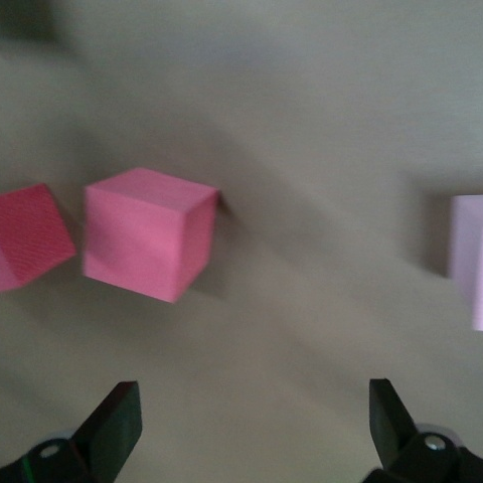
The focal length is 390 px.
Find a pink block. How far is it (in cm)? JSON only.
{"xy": [150, 218], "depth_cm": 21.7}
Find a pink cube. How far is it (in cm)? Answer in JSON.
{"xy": [13, 236], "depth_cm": 24.8}
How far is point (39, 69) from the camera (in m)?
0.261
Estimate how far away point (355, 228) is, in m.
0.261
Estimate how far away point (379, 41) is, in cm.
21.8
